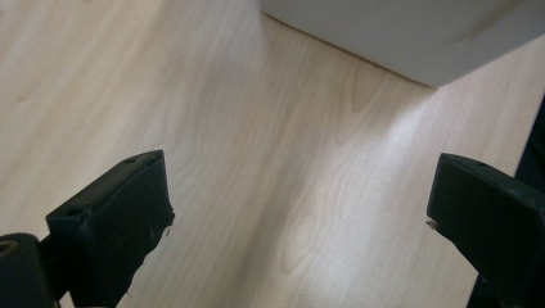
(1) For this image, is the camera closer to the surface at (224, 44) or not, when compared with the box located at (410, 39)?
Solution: Nope
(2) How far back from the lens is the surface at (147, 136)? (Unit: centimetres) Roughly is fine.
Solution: Around 21 centimetres
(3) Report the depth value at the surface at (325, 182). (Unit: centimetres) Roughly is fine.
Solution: Around 20 centimetres
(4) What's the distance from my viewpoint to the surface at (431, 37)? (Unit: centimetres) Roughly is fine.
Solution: Around 16 centimetres
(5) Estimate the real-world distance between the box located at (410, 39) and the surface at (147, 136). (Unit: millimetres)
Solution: Around 192 millimetres
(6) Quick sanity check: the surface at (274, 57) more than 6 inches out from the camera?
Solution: Yep
